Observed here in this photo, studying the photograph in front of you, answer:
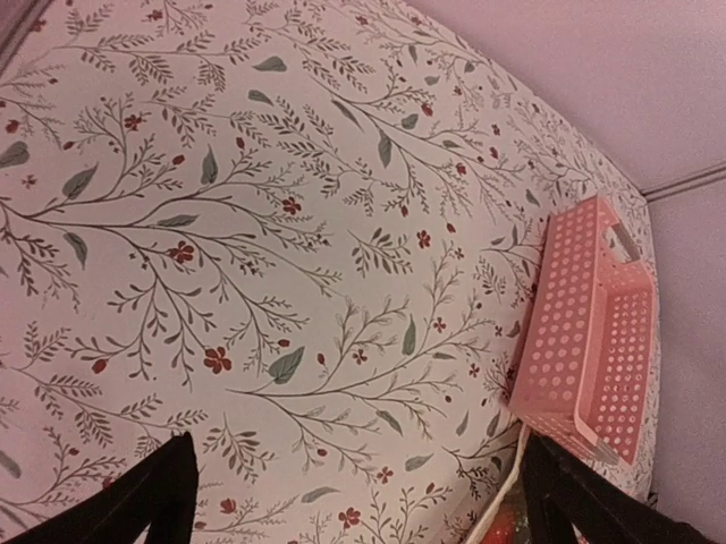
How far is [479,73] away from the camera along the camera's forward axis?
464mm

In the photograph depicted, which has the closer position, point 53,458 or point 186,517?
point 186,517

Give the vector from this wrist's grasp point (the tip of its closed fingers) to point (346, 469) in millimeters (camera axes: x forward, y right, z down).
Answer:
(178, -10, 106)

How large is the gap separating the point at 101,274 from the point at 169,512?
7.37 inches

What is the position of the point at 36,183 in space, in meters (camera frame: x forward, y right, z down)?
(0.195, -0.219, -0.057)

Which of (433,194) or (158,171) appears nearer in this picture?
(158,171)

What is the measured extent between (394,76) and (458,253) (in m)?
0.199

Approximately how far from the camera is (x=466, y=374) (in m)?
0.349

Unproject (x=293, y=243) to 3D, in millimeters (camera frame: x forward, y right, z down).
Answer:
(286, -49, -18)

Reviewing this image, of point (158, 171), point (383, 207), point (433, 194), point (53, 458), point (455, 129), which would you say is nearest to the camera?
point (53, 458)

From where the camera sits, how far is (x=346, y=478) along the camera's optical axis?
0.270 metres

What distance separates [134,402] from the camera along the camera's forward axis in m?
0.208

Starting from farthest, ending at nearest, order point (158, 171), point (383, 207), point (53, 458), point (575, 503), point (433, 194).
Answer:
point (433, 194) → point (383, 207) → point (158, 171) → point (53, 458) → point (575, 503)

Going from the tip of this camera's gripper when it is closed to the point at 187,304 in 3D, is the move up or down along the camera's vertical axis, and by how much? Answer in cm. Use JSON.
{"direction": "up", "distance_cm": 2.7}

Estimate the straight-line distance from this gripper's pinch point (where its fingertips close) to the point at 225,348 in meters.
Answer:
0.178

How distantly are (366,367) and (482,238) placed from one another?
19.2 cm

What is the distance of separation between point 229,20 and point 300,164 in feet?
0.522

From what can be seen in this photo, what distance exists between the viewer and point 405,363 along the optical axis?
0.316m

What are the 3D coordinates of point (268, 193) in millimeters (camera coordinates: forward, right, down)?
(283, -69, -55)

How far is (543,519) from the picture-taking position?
0.079 m

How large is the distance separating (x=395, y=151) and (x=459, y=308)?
0.162 m

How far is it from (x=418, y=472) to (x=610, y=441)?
0.304 m

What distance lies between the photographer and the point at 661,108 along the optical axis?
0.514m

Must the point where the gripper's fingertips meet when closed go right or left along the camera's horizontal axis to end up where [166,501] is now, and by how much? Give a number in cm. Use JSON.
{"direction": "left", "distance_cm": 5.0}

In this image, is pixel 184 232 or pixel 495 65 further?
pixel 495 65

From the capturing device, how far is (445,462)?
1.048 ft

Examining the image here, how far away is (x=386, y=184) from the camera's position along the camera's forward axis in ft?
1.120
